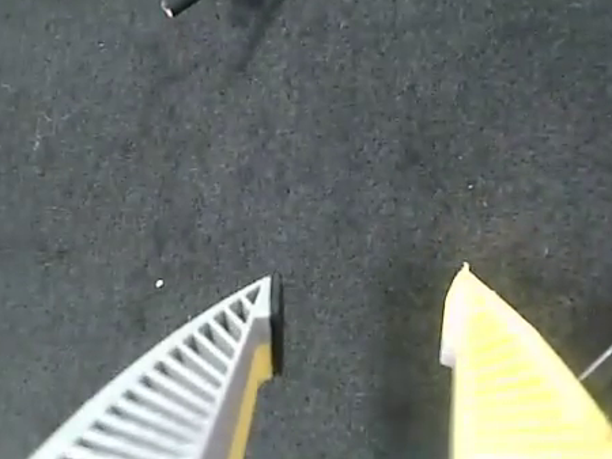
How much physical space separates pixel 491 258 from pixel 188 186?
83 mm

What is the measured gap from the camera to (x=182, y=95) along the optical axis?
17.8 cm

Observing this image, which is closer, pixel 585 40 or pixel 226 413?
pixel 226 413

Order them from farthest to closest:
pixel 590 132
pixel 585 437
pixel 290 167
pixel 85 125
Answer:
pixel 85 125
pixel 290 167
pixel 590 132
pixel 585 437

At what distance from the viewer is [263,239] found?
6.40 inches

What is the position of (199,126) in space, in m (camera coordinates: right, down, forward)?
(-0.030, -0.029, 0.174)

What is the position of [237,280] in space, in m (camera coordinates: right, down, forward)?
(-0.018, 0.013, 0.163)

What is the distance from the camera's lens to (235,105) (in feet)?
0.56

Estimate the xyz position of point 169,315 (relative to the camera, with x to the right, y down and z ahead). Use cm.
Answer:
(-3.7, 2.3, 16.7)

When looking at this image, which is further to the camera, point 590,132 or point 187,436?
point 590,132

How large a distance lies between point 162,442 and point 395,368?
73 mm

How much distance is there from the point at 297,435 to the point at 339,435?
0.01 metres

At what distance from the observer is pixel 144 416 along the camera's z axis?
0.09 meters

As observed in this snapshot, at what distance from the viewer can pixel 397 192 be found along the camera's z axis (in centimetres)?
15.4

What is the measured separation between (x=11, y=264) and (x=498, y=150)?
0.467 feet

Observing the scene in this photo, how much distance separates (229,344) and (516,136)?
0.09 metres

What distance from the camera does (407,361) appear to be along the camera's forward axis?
14.7cm

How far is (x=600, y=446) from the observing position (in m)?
0.08

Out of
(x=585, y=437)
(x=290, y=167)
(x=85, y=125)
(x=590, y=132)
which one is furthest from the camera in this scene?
(x=85, y=125)

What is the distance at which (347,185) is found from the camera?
15.8 centimetres

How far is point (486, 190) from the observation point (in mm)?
148

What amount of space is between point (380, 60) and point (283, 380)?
0.09m

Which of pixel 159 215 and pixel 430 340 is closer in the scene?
pixel 430 340
